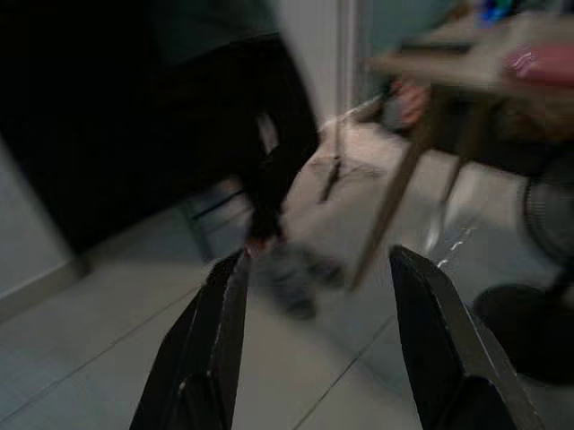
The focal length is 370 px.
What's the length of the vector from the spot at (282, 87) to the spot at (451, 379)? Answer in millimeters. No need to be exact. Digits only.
895
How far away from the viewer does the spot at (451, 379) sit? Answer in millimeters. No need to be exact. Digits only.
71
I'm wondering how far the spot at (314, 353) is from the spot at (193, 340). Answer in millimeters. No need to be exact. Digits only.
921
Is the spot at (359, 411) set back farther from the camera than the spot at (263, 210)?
Nope
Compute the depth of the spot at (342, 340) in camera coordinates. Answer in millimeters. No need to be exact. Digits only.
948
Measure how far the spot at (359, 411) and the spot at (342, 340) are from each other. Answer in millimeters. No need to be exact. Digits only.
174
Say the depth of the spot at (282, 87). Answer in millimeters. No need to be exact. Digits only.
896
